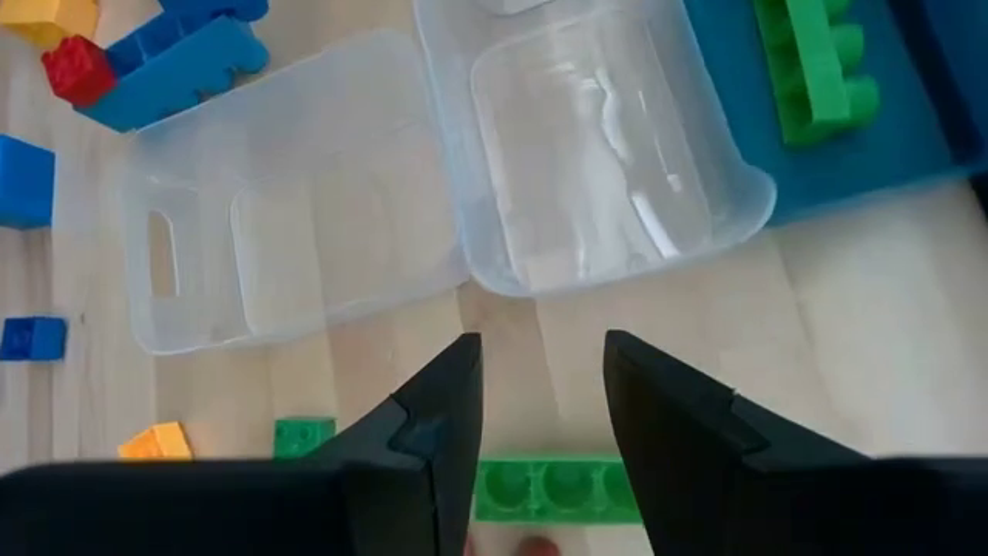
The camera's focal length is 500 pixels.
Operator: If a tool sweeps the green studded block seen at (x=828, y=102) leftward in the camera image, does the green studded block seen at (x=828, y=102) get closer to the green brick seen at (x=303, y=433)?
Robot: yes
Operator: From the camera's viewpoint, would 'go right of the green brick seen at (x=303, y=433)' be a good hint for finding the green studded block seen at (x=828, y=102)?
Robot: yes
